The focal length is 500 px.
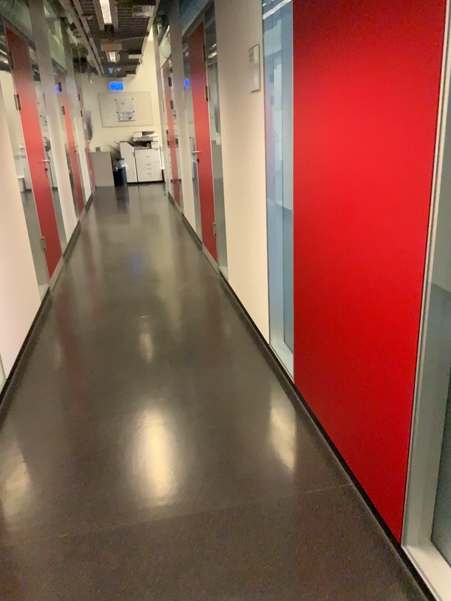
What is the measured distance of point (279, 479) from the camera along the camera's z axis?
201 centimetres

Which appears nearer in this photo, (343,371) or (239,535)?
(239,535)

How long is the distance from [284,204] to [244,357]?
38.8 inches

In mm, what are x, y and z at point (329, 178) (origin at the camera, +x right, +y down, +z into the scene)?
(380, -421, 1821)

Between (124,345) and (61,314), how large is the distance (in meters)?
0.84

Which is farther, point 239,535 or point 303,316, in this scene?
point 303,316

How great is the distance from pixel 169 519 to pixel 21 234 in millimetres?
2260

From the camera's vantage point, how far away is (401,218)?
135 centimetres

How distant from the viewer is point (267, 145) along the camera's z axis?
259cm

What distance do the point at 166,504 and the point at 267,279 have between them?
1.37 metres

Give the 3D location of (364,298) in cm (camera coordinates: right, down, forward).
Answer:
(46, 1, 165)

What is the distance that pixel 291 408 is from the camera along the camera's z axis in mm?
2473

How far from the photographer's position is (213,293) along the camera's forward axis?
4.20m

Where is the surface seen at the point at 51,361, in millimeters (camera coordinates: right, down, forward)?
(-1075, 421, 3109)

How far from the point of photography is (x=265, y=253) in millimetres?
2799

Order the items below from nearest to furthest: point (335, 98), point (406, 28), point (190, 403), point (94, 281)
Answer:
point (406, 28)
point (335, 98)
point (190, 403)
point (94, 281)

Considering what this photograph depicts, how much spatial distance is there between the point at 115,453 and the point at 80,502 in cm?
30

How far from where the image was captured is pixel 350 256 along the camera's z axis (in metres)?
1.72

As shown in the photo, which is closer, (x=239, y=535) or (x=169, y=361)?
(x=239, y=535)

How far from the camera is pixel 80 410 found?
256 cm

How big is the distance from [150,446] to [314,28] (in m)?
1.82

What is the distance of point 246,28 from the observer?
2.75 meters

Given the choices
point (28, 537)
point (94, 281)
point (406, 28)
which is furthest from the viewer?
point (94, 281)
